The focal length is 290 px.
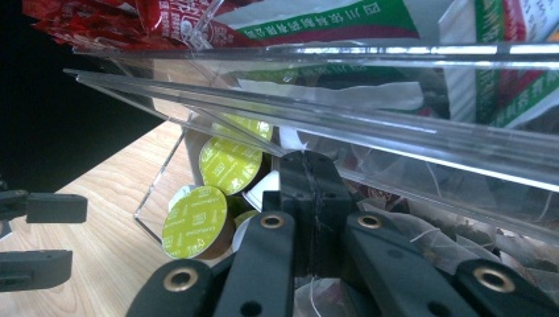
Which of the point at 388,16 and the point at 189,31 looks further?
the point at 189,31

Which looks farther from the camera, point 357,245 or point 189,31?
point 189,31

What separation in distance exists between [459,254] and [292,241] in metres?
0.111

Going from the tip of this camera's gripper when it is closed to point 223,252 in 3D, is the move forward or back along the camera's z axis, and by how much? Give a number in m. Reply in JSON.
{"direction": "forward", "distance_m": 0.082}

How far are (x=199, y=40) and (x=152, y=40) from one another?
1.7cm

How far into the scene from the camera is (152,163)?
1.478 ft

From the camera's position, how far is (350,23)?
0.080 meters

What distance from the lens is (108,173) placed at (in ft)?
1.509

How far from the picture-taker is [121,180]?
433 millimetres

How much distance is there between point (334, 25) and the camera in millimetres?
82

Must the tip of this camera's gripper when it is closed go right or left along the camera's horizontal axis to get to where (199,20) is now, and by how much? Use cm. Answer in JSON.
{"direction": "left", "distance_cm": 3.5}

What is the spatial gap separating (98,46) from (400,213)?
0.588ft

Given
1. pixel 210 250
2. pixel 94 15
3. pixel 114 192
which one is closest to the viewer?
pixel 94 15

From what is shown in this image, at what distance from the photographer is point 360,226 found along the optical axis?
0.070 m

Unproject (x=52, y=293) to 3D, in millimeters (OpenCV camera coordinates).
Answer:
(-231, 138, 290)

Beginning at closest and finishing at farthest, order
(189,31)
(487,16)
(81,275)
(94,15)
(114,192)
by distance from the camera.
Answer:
1. (487,16)
2. (189,31)
3. (94,15)
4. (81,275)
5. (114,192)

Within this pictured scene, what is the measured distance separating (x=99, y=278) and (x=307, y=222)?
0.305 m

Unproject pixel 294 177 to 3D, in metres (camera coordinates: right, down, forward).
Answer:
(0.005, 0.006, 0.091)

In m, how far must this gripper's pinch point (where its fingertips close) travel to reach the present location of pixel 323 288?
0.070

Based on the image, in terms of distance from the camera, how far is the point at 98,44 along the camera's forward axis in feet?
0.433

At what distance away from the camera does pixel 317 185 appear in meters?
0.085

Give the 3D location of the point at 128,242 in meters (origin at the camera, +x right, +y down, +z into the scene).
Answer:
(-0.170, 0.095, 0.323)

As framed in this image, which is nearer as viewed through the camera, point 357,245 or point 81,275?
point 357,245

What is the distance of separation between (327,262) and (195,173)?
0.198 meters

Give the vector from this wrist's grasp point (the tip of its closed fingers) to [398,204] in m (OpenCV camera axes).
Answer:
(0.065, 0.022, 0.064)

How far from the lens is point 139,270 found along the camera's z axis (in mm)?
287
